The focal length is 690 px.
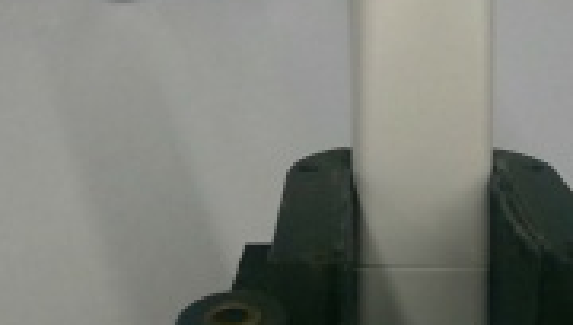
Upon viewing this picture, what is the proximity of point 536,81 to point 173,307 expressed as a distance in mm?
127

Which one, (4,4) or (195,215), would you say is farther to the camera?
(4,4)

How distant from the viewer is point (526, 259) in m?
0.076

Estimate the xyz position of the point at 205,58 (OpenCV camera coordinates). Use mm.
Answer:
(-23, -30, 204)

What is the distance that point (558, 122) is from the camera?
201mm

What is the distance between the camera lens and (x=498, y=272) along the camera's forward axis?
0.087m

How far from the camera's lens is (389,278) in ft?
0.292

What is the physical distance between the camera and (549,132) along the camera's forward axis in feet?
0.651

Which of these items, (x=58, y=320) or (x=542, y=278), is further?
(x=58, y=320)

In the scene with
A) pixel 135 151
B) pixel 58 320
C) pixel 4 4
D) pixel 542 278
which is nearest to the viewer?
pixel 542 278

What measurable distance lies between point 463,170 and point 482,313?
19 millimetres

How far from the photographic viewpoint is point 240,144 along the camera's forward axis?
19.0cm

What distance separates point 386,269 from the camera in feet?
0.292

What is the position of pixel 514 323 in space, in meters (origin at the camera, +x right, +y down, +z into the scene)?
(0.027, 0.019, 0.080)

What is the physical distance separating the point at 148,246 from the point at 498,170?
10.4 centimetres

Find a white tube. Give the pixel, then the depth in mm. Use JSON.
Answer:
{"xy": [418, 39], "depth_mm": 85}

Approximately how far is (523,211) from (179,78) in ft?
0.443

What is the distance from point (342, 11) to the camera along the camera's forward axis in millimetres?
217
